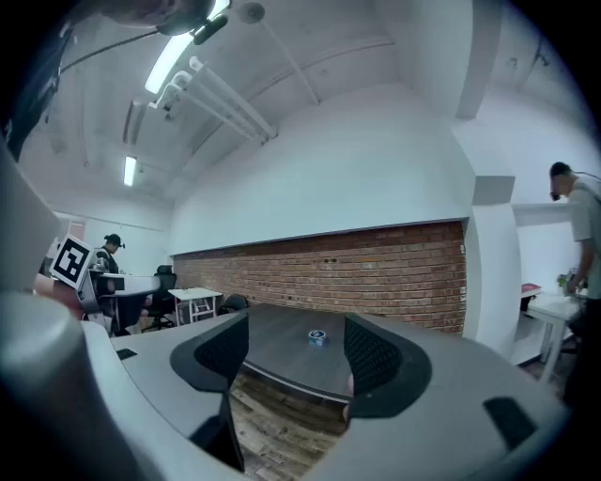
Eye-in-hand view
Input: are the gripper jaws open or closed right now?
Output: open
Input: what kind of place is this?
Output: office or workshop room
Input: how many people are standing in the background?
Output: two
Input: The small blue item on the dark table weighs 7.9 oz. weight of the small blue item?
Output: 7.9 oz
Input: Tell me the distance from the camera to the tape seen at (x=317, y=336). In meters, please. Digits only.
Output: 0.69
